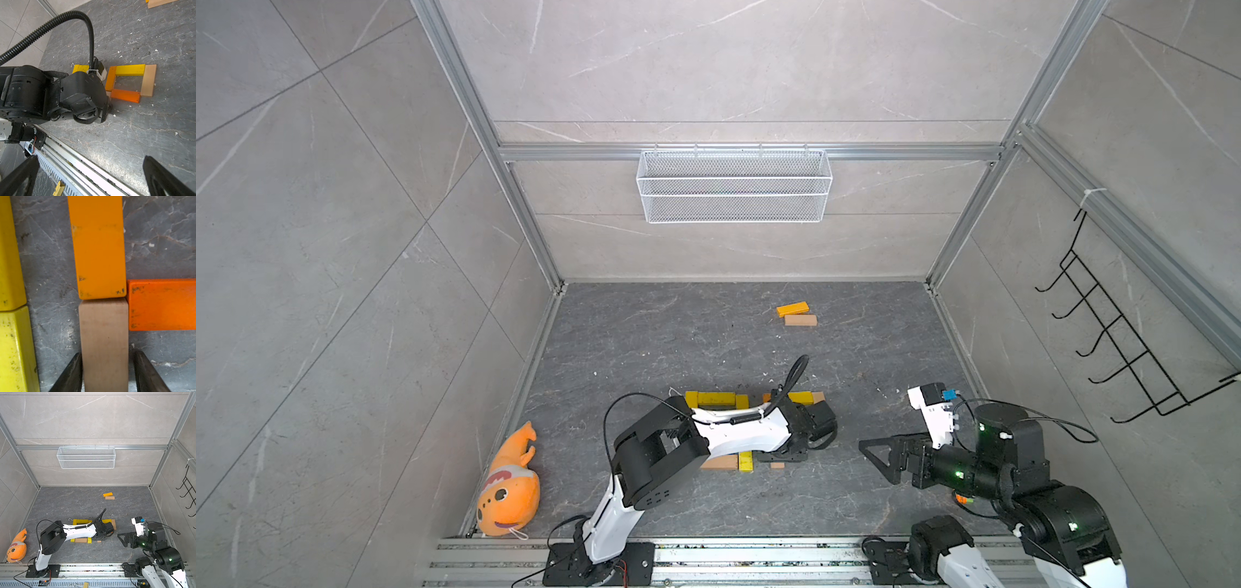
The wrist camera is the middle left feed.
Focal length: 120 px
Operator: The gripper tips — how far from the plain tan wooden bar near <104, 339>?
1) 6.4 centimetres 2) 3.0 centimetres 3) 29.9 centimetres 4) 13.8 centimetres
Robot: 2) 3.0 centimetres
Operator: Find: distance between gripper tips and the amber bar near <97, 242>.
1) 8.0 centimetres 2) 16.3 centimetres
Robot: 1) 8.0 centimetres
